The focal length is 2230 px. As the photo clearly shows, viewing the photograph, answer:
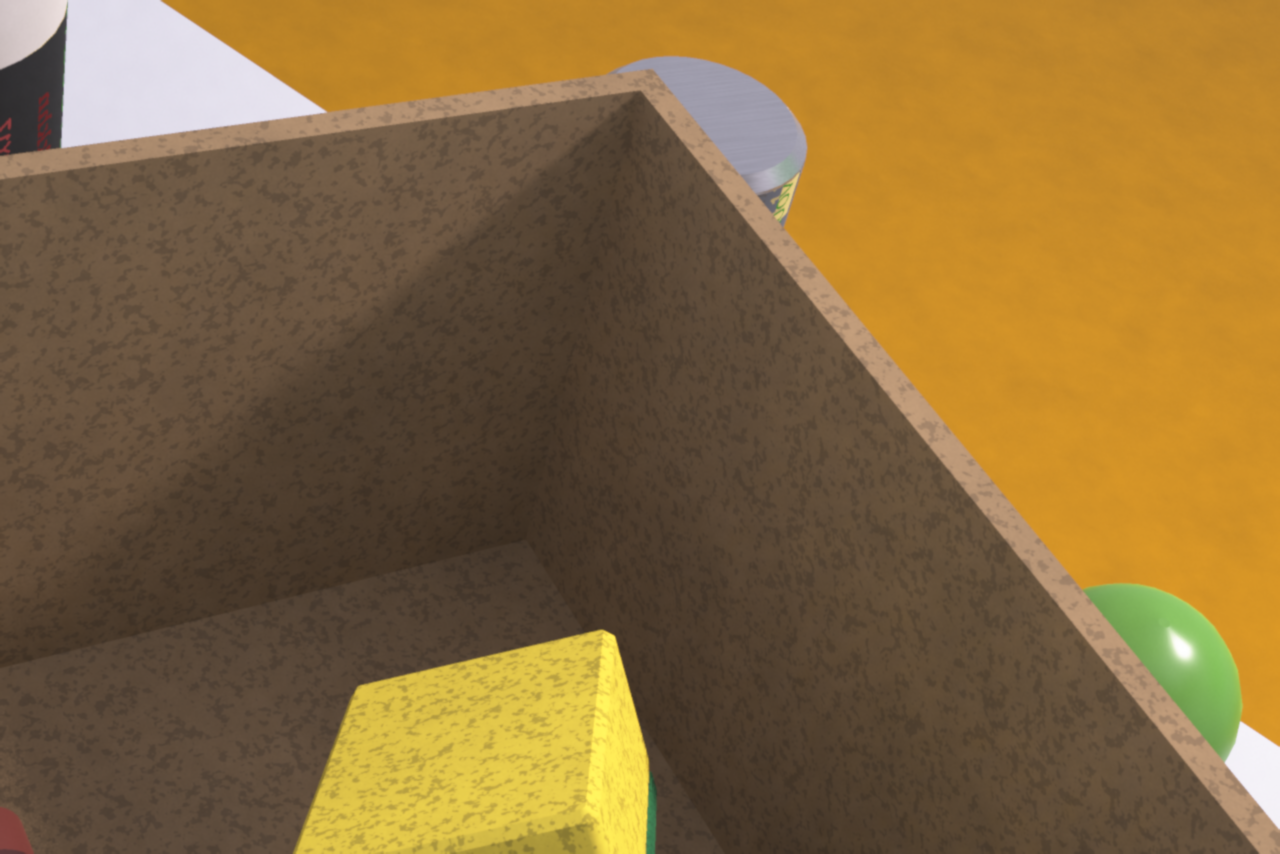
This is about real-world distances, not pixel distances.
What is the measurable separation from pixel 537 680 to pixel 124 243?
148 millimetres

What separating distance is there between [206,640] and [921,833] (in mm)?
216

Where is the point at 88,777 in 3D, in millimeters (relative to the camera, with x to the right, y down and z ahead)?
(-144, 92, 582)

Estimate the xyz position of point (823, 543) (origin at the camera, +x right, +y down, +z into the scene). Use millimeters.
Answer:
(44, 28, 535)

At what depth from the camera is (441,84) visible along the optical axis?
238.3 centimetres

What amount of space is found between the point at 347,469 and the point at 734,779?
5.34 inches

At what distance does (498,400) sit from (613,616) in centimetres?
7.1

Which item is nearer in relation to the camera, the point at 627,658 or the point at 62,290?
the point at 62,290

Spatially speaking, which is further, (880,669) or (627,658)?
(627,658)

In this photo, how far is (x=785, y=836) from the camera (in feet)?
1.895

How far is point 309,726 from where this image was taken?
60.9cm

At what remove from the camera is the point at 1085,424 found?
219.4 centimetres

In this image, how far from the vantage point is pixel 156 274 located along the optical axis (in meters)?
0.531

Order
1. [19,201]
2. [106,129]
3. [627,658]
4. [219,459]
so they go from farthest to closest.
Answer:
1. [106,129]
2. [627,658]
3. [219,459]
4. [19,201]

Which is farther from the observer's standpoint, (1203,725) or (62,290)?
(1203,725)

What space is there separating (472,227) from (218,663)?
0.478ft

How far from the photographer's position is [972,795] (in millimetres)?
502

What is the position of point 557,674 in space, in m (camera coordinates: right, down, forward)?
(-0.017, 0.051, 0.464)

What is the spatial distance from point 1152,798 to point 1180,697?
166 mm

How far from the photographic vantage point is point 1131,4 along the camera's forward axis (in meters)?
2.832

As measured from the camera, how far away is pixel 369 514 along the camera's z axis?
2.078 ft

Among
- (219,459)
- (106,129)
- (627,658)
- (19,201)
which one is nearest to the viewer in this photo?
(19,201)

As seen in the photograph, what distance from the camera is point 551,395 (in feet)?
2.087
